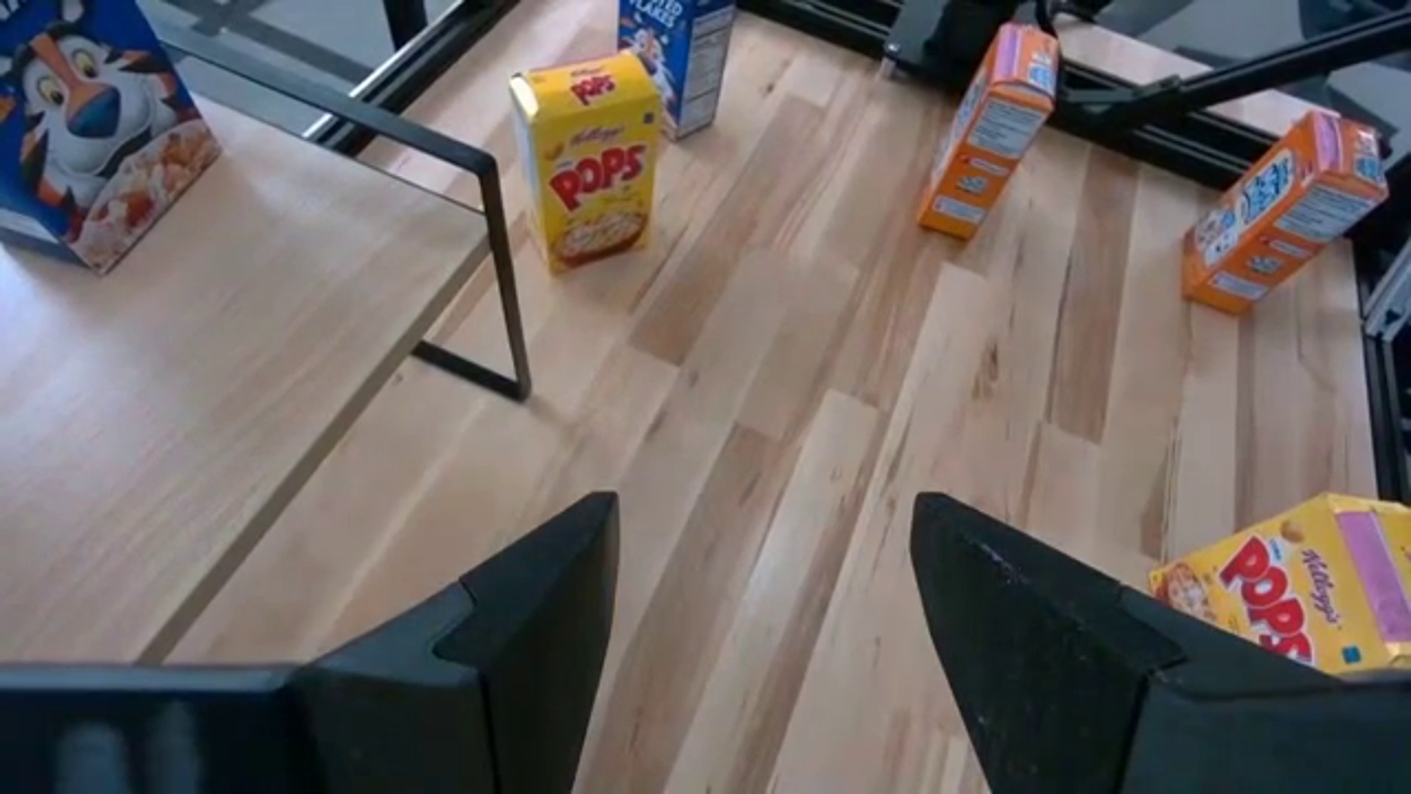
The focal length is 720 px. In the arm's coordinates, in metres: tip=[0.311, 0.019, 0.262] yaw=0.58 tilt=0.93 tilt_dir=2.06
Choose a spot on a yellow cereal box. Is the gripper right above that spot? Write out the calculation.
Yellow cereal box: pixel (585, 102)
Going straight down, the gripper lands at: (662, 755)
Gap right in the image ≈ -0.061 m
Gap up in the image ≈ 0.294 m
Image right, in the arm's axes = (cos(yaw), sin(yaw)) = (cos(0.58), sin(0.58)) = (0.836, 0.548)
Image up, in the arm's axes = (-sin(yaw), cos(yaw)) = (-0.548, 0.836)
Move = gap right * image right + gap up * image up = -0.061 * (0.836, 0.548) + 0.294 * (-0.548, 0.836) = (-0.212, 0.212) m
New position = tip + move = (0.311, 0.019) + (-0.212, 0.212) = (0.099, 0.231) m
Distance to move = sqrt((-0.212)^2 + 0.212^2) = 0.300 m
Lined up (within 0.02 m)? 0.300 >= 0.02, so no
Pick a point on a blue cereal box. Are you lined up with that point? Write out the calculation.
Blue cereal box: pixel (111, 146)
Going straight down, the gripper lands at: (662, 755)
Gap right in the image ≈ -0.210 m
Gap up in the image ≈ 0.166 m
Image right, in the arm's axes = (cos(yaw), sin(yaw)) = (cos(0.58), sin(0.58)) = (0.836, 0.548)
Image up, in the arm's axes = (-sin(yaw), cos(yaw)) = (-0.548, 0.836)
Move = gap right * image right + gap up * image up = -0.210 * (0.836, 0.548) + 0.166 * (-0.548, 0.836) = (-0.267, 0.024) m
New position = tip + move = (0.311, 0.019) + (-0.267, 0.024) = (0.044, 0.043) m
Distance to move = sqrt((-0.267)^2 + 0.024^2) = 0.268 m
Lined up (within 0.02 m)? 0.268 >= 0.02, so no
